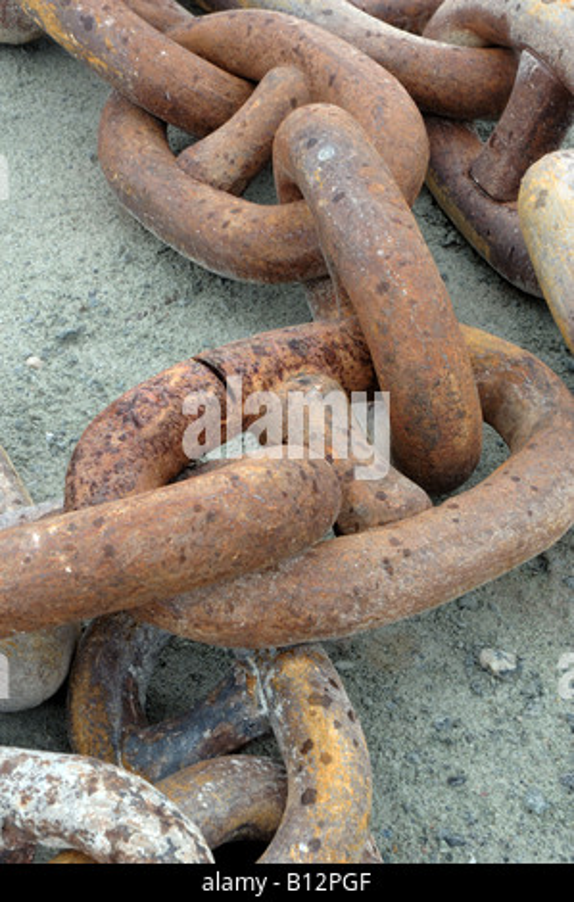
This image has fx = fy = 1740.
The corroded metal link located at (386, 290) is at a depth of 1.53 meters.
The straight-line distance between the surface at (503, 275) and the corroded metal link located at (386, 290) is 0.41 meters.
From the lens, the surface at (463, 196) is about 1.95 meters away.
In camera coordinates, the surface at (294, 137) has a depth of 1.64 meters.
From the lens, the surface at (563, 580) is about 1.64 meters away.
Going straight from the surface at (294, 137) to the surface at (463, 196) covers 0.37 meters.
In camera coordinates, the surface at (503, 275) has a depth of 1.91 meters.
